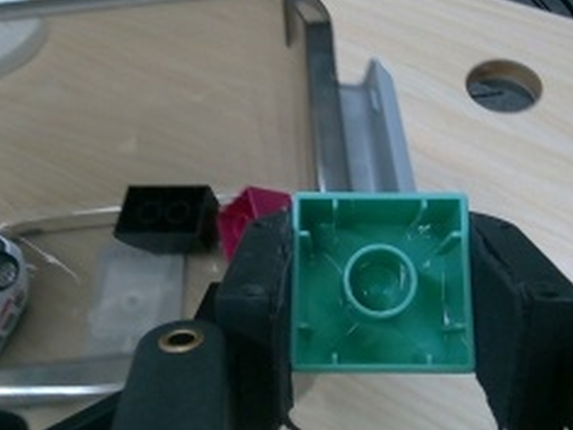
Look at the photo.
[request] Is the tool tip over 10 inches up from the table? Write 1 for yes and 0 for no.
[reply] 0.
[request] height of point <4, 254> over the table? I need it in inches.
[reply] 1.7 inches.
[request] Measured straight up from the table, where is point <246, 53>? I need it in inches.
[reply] 3.9 inches.
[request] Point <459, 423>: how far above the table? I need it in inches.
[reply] 0.0 inches.
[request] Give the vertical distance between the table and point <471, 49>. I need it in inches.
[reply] 0.0 inches.
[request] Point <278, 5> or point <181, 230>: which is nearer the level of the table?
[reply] Point <181, 230>.
